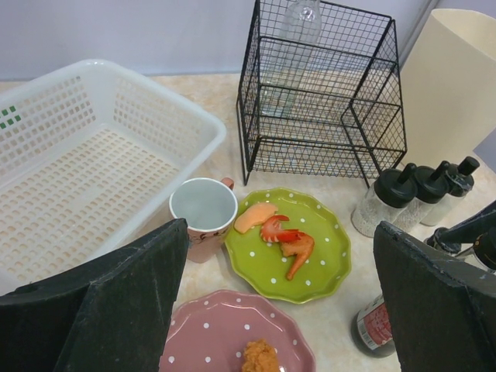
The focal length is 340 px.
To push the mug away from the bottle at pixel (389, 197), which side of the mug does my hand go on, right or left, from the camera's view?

Right

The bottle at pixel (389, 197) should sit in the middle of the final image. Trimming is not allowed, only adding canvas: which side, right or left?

Right

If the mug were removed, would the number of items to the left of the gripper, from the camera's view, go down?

Yes

